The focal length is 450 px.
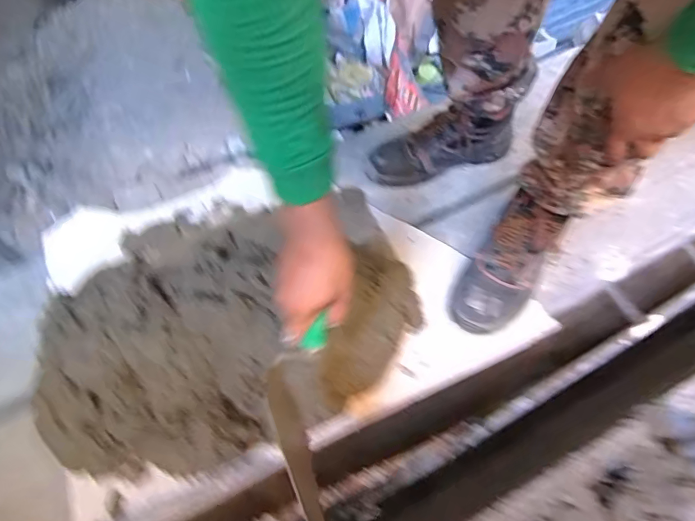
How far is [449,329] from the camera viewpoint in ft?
2.255

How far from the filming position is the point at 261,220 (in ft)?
2.532

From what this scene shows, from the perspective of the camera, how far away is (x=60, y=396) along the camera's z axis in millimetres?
559

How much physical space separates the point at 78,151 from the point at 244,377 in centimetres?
166.2

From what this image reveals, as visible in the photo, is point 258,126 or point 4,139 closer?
point 258,126

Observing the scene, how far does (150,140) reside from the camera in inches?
71.05

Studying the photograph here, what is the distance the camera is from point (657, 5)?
43.0cm

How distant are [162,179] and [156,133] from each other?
199 millimetres

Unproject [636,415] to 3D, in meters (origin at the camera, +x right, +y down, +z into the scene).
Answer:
(0.359, 0.192, 0.555)

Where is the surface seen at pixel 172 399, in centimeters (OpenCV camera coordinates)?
(-22.1, 17.5, 56.6)

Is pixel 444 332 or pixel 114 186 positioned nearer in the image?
pixel 444 332

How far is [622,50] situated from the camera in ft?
1.528

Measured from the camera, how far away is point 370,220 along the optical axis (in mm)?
756

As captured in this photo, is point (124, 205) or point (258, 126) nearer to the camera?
point (258, 126)

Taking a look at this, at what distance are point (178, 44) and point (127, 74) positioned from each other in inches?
11.45

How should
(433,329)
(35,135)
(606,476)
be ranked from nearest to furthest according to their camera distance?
1. (606,476)
2. (433,329)
3. (35,135)

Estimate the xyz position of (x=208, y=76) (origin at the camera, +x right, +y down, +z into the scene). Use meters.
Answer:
(-0.620, -0.823, 2.000)

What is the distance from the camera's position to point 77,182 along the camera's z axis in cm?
178.7

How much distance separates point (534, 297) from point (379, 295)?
0.797 ft

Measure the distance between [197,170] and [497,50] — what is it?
59.67 inches

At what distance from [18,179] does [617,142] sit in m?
2.261

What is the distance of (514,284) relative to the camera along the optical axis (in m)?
0.664

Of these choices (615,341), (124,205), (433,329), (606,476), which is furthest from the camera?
(124,205)
